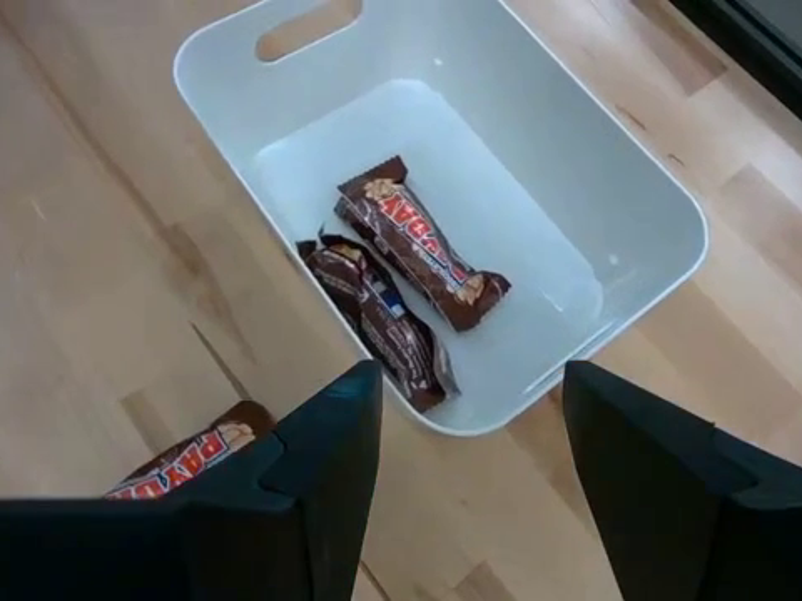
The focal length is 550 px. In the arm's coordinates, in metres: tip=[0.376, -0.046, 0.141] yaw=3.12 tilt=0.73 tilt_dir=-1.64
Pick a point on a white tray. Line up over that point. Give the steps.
White tray: pixel (435, 85)
Going straight down, the gripper lands at: (442, 457)
Offset right in the picture ≈ -0.004 m
Offset up in the picture ≈ 0.202 m
Picture right, in the arm's axes = (cos(yaw), sin(yaw)) = (cos(3.12), sin(3.12)) = (-1.000, 0.022)
Picture up, in the arm's axes = (-sin(yaw), cos(yaw)) = (-0.022, -1.000)
Move = offset right × picture right + offset up × picture up = -0.004 × (-1.000, 0.022) + 0.202 × (-0.022, -1.000) = (0.000, -0.202) m
Goal = tip + move = (0.376, -0.046) + (0.000, -0.202) = (0.376, -0.248) m
Length of the move = √(0.000² + (-0.202)²) = 0.202 m
Lined up to begin with (within 0.02 m)? 0.202 ≥ 0.02, so no
